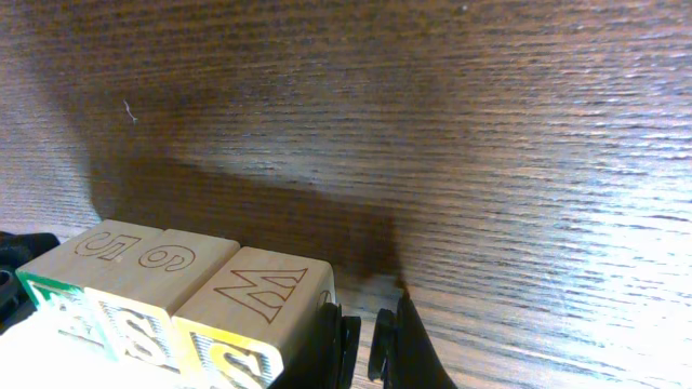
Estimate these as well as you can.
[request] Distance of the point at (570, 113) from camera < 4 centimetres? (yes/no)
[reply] No.
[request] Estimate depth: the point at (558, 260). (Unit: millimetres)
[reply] 77 millimetres.
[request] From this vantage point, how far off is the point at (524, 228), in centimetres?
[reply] 7.6 centimetres.
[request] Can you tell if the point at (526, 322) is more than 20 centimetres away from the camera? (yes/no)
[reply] No.
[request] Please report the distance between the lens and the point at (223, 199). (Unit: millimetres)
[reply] 104 millimetres.
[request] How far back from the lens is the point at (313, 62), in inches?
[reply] 3.0 inches.
